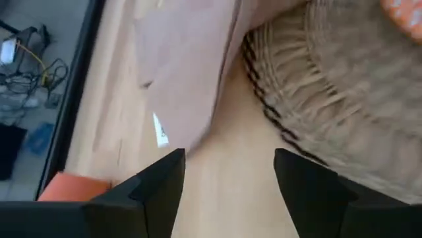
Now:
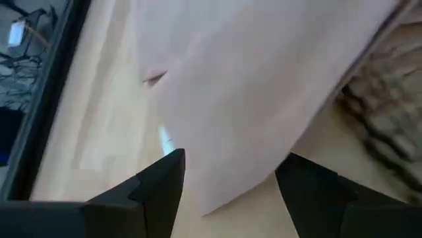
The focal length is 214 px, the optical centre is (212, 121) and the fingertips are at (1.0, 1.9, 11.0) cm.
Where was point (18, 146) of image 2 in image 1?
[52, 139]
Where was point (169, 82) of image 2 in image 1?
[156, 86]
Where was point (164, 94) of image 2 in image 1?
[154, 94]
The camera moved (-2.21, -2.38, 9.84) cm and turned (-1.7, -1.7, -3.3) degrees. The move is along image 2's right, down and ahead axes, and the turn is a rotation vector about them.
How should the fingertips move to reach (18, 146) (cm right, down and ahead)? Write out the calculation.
In image 1: (52, 139)
Lens distortion: small
Without the rotation = (52, 139) rotated by (1.7, 1.7, 3.3) degrees = (61, 123)
Parallax in x = 61 − 18 = 43 px
Pixels from centre = 61 − 212 = -151 px
Depth = (focal length × move right − pixels from centre × move ahead) ÷ parallax = (214 × (-2.21) − (-151) × 9.84) ÷ 43 = (-472.94 − (-1485.84)) ÷ 43 = 1012.9 ÷ 43 = 23.6 cm
Right of the camera ≈ -21.6 cm
Down from the camera ≈ 2.8 cm
From the fingertips = (right, down, depth) − fingertips = (-21.6, 2.8, 23.6) − (1.0, 1.9, 11.0) = (-22.6, 0.9, 12.6) cm
If I closed now, would that point be between the fingertips? no
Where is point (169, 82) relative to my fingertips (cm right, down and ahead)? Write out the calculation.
In image 1: (156, 86)
Lens distortion: small
Without the rotation = (156, 86) rotated by (1.7, 1.7, 3.3) degrees = (165, 77)
Parallax in y = 77 − 82 = -5 px, too small to triangulate
Estimated depth ≈ 17.6 cm
Right of the camera = (x − centre x) × depth ÷ focal length = (169 − 212) × 17.6 ÷ 214 = -3.5 cm
Down from the camera = (y − centre y) × depth ÷ focal length = (82 − 121) × 17.6 ÷ 214 = -3.2 cm
From the fingertips = (right, down, depth) − fingertips = (-3.5, -3.2, 17.6) − (1.0, 1.9, 11.0) = (-4.5, -5.1, 6.6) cm
If I closed now, would that point be between the fingertips? no
